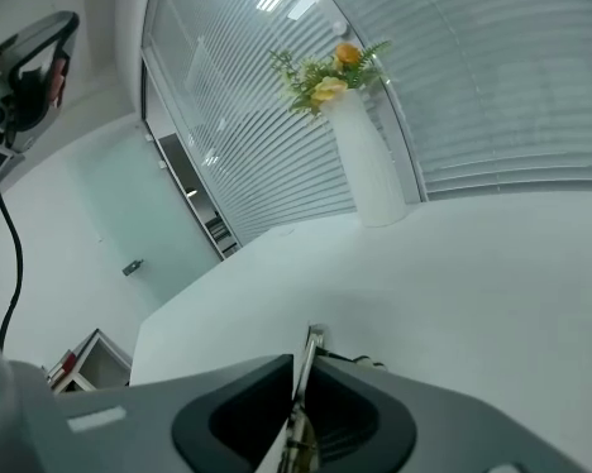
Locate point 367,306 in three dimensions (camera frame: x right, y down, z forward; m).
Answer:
(0.079, 0.076, 0.193)

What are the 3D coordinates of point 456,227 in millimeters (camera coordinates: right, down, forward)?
(240, -21, 239)

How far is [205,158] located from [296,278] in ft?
3.21

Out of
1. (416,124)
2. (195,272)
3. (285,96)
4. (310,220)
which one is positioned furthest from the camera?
(195,272)

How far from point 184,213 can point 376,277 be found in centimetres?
209.5

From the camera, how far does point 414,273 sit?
0.665 ft

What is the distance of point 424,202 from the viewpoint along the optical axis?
0.36 m

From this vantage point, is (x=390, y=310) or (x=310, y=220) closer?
(x=390, y=310)

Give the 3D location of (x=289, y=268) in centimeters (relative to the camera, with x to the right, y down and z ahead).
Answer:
(-1.4, 6.4, 37.7)

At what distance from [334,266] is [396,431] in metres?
0.27

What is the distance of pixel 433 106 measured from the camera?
0.888 ft

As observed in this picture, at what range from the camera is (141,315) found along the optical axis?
150.2 centimetres

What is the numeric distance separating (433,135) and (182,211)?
2117 mm

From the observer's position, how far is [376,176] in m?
0.32

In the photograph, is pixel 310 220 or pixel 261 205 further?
pixel 261 205

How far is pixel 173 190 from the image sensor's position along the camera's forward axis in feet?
5.97

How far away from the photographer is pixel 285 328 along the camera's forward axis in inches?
8.75

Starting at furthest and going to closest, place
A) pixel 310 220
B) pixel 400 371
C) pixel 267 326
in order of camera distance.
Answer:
pixel 310 220
pixel 267 326
pixel 400 371

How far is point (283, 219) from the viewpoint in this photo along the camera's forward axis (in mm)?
767

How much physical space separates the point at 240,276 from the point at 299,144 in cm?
39.9

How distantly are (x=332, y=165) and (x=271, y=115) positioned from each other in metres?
0.25

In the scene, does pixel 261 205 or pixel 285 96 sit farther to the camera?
pixel 261 205

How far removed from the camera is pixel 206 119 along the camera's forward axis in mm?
790
